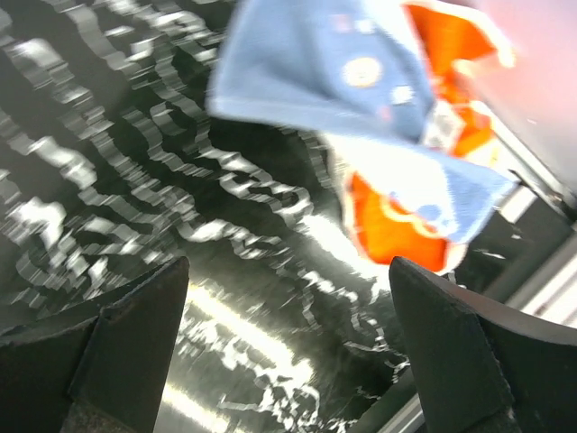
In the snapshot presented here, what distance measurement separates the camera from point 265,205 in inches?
11.85

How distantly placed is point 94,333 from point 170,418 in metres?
0.317

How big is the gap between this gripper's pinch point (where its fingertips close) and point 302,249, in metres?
0.162

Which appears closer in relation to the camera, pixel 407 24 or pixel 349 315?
pixel 407 24

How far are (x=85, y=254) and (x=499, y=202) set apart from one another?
1.236 ft

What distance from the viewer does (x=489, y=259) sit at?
33.4 cm

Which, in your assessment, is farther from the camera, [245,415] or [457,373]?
[245,415]

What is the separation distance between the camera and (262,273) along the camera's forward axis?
0.313 metres

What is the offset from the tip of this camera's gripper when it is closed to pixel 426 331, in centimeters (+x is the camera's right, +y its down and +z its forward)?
(4.4, 1.5, -3.9)

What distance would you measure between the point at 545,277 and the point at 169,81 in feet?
1.260

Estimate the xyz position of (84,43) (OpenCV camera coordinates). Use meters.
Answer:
(-0.160, -0.136, 0.268)

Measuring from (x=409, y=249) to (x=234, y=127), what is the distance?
178 millimetres

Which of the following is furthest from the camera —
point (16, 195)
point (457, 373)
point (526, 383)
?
point (16, 195)

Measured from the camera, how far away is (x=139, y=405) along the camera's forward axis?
4.02 inches

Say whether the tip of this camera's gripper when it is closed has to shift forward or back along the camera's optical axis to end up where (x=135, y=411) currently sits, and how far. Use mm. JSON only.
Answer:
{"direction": "back", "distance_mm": 49}

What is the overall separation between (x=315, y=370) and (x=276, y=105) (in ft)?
0.796

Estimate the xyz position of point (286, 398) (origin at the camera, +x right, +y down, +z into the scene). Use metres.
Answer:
(-0.006, 0.173, 0.341)

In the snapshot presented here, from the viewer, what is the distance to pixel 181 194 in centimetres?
29.5

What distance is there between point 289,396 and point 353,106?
0.890 ft

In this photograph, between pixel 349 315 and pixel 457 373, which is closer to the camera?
pixel 457 373

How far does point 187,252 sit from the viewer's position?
30.6 cm

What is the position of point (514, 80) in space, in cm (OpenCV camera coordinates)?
(18.0, -11.3, 28.3)

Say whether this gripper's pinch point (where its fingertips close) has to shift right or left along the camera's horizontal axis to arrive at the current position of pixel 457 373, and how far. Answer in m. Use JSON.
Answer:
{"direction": "right", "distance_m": 0.044}

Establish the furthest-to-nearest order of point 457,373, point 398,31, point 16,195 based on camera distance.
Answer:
point 16,195, point 398,31, point 457,373

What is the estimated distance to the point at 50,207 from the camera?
29.2cm

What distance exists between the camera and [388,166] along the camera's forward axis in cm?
25.6

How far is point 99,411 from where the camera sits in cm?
8.1
